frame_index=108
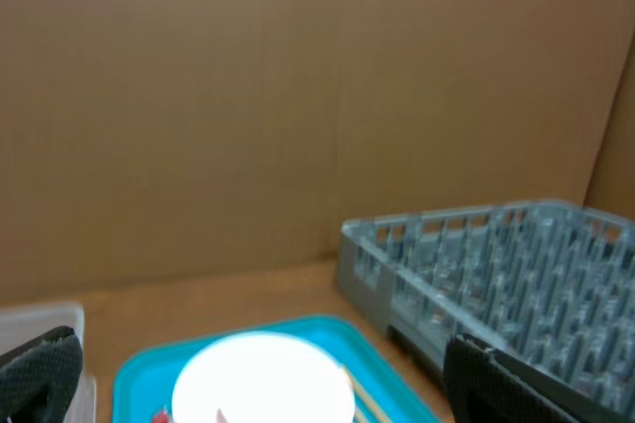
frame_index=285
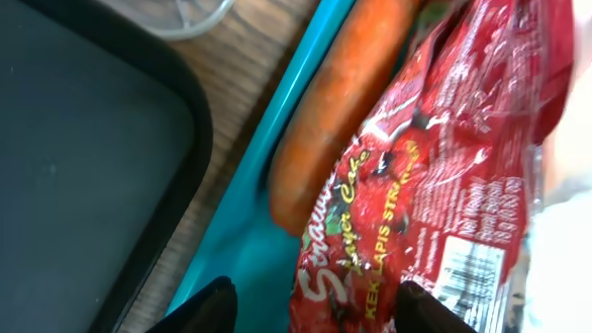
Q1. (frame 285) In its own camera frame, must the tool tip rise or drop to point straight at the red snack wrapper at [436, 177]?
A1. up

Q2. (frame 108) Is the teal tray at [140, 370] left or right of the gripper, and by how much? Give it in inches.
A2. left: 5.7 inches

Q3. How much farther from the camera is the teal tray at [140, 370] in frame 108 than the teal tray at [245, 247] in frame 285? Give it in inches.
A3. 12.6 inches

